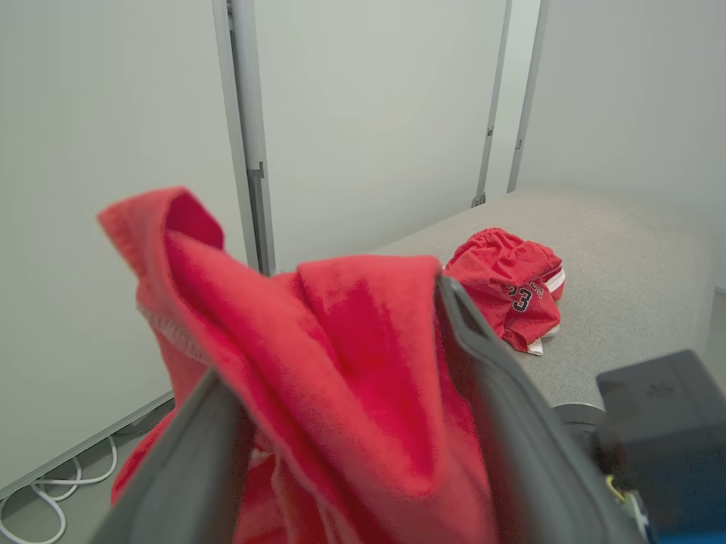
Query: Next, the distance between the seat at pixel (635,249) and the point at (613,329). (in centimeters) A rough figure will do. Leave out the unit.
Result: 32
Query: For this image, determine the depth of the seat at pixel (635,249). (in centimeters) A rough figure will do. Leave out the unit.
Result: 71
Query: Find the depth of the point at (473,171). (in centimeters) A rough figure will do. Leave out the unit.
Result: 148
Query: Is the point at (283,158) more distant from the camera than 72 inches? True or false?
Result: false
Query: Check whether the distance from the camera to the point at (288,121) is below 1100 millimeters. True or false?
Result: true
